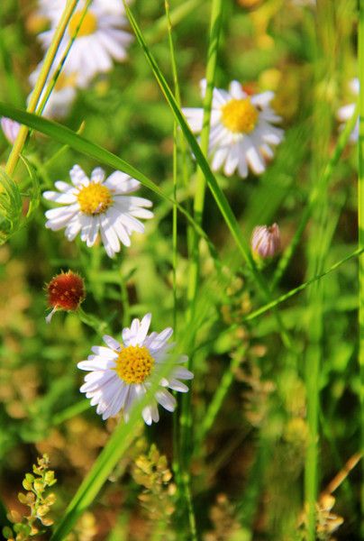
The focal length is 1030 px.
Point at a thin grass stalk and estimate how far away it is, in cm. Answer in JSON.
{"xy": [313, 199], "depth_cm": 28.7}
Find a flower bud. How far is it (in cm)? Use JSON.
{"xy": [65, 292], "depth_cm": 27.5}
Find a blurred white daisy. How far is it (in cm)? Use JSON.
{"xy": [132, 371], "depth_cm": 26.9}
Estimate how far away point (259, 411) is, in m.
0.327
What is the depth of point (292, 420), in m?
0.316
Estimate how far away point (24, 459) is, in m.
0.365
